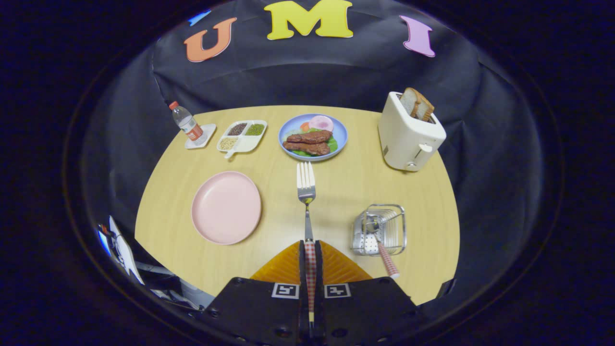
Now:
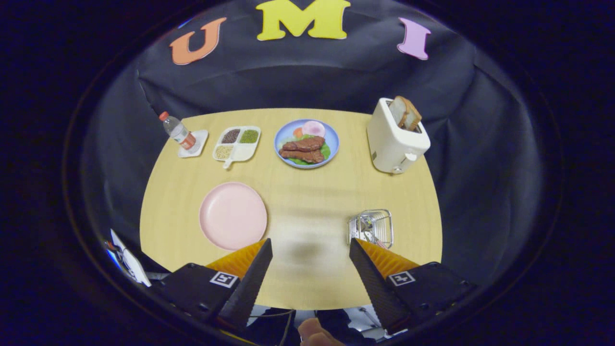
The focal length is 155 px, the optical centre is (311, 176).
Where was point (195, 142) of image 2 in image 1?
[202, 134]
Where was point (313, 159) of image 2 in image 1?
[318, 151]
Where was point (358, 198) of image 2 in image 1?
[366, 195]
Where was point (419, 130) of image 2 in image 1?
[432, 121]
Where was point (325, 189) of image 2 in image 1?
[330, 184]
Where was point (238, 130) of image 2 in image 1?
[245, 124]
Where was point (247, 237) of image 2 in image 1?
[237, 230]
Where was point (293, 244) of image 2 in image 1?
[287, 243]
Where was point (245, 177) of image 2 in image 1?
[246, 168]
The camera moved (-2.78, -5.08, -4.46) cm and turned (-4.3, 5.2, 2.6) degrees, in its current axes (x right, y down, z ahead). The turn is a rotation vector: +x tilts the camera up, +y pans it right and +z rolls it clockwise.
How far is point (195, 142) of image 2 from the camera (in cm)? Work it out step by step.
In image 1: (202, 134)
Lens distortion: too large to triangulate
Depth ~ 44.9 cm
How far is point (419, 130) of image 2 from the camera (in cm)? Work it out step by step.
In image 1: (432, 121)
Lens distortion: too large to triangulate
Depth ~ 34.1 cm
